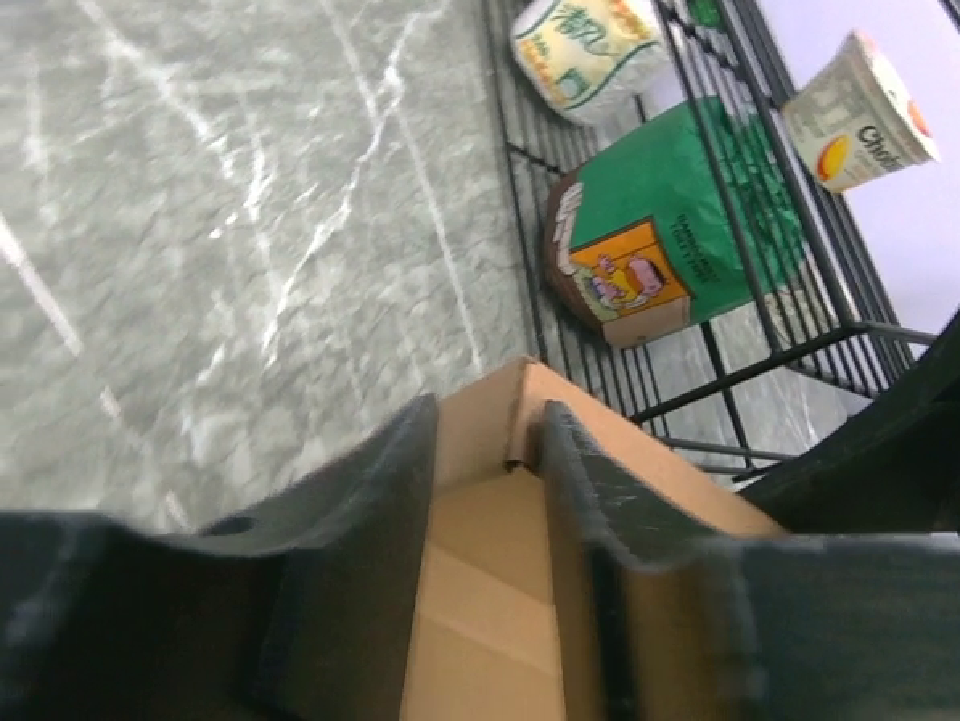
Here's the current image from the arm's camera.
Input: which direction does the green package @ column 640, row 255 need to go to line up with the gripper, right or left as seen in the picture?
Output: left
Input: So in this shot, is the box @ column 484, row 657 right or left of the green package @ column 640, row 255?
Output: left
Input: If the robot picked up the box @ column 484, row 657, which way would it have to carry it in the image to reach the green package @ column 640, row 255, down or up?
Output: up
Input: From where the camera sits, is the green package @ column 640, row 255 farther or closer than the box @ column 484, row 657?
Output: farther
